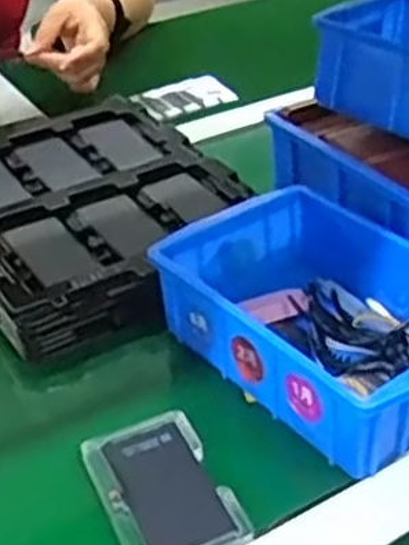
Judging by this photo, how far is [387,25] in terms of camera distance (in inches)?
27.47

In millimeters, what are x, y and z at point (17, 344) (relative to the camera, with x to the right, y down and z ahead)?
(-122, 47, 602)

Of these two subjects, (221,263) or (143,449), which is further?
(221,263)

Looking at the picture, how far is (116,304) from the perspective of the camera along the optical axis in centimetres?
60.9

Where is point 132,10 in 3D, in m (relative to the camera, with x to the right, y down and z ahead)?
(-0.089, -0.329, 1.132)

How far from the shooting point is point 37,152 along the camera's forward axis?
76.6cm

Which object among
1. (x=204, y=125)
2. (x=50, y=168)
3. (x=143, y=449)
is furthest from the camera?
(x=204, y=125)

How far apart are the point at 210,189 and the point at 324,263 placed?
0.406ft

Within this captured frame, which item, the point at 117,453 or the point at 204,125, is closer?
the point at 117,453

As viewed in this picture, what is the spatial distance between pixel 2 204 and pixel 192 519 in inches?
13.12

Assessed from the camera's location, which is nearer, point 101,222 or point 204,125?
point 101,222

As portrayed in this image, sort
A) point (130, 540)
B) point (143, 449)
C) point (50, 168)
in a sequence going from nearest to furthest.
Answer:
point (130, 540) < point (143, 449) < point (50, 168)

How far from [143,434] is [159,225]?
0.632ft

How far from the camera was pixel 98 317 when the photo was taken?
23.86 inches

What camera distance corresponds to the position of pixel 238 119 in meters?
0.82

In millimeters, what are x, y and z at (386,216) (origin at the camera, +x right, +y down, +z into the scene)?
(123, -38, 607)

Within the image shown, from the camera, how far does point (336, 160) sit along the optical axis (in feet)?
2.06

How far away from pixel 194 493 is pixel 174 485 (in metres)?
0.01

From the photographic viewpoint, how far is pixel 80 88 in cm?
91.4

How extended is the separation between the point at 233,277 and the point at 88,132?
252mm

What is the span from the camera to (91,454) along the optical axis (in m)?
0.51

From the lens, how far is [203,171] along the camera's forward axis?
2.404ft

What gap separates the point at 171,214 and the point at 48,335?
139 millimetres
